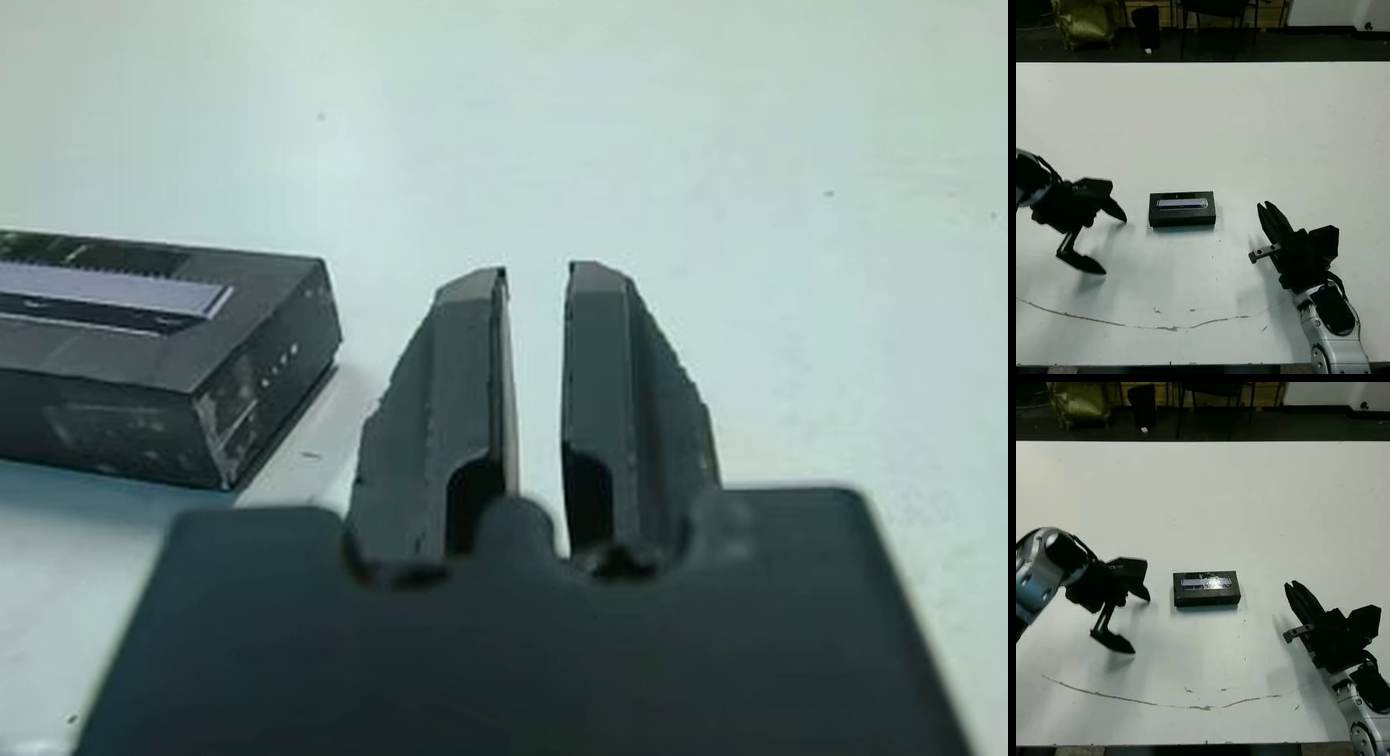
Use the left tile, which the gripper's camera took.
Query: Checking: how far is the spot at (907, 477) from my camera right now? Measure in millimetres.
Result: Approx. 156 millimetres
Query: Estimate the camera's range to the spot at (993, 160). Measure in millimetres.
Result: Approx. 266 millimetres
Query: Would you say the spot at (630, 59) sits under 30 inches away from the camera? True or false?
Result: True
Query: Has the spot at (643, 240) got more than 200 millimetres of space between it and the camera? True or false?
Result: True
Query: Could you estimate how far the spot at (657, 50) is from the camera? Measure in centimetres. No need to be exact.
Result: Approx. 42 centimetres
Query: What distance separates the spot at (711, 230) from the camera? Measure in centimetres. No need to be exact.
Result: Approx. 25 centimetres
